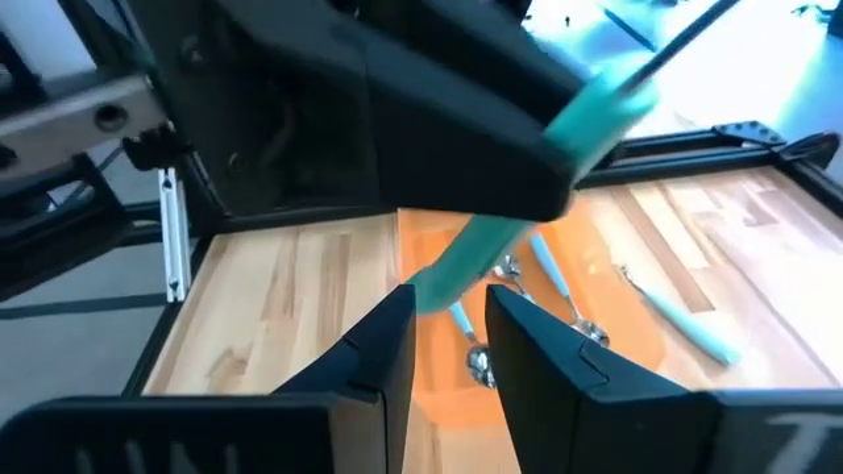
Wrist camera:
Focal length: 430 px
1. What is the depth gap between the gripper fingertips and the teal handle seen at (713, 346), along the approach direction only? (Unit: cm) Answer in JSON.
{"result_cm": 20.8}
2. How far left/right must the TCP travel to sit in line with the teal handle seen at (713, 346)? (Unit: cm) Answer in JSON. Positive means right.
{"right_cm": 23.6}
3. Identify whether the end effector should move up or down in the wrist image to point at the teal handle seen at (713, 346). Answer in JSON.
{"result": "down"}
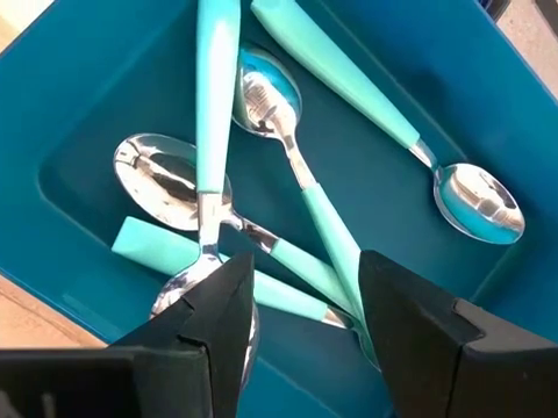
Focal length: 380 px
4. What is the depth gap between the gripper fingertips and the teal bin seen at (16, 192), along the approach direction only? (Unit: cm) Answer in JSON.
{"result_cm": 6.0}
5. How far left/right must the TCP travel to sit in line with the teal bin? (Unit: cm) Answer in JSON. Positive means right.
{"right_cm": -12.5}
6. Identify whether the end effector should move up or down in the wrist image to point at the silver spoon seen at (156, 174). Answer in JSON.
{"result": "up"}
